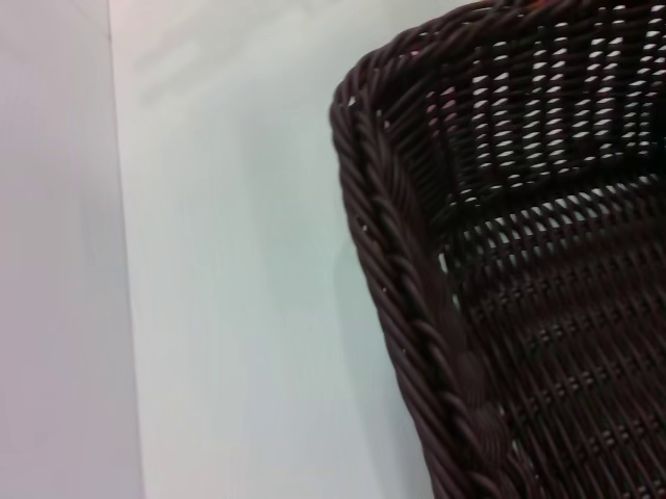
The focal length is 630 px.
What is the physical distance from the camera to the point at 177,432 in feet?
1.568

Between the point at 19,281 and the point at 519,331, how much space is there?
1.084 ft

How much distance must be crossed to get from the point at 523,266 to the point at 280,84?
0.909 feet

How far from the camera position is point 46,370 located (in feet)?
1.411

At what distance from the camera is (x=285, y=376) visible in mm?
459

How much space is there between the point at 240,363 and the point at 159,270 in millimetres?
121

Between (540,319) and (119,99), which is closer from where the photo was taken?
(540,319)

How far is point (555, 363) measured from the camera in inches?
14.77

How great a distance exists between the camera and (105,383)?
1.575 feet

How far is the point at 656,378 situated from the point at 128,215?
437 millimetres

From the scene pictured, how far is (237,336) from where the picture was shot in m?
0.487

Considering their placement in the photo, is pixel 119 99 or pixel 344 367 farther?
pixel 119 99

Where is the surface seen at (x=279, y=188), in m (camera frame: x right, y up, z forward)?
(-0.038, 0.053, 0.522)

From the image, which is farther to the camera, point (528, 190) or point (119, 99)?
point (119, 99)

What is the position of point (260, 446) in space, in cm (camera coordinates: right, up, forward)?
(-4.6, -13.7, 44.7)

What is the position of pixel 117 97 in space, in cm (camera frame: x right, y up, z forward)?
(-20.9, 15.5, 63.9)

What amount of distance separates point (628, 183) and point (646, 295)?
7.5 centimetres

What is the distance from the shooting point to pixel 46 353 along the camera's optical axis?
0.435 m

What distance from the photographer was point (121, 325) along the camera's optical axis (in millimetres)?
519

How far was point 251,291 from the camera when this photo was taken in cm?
49.7

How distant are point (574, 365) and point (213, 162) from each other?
34.0 centimetres
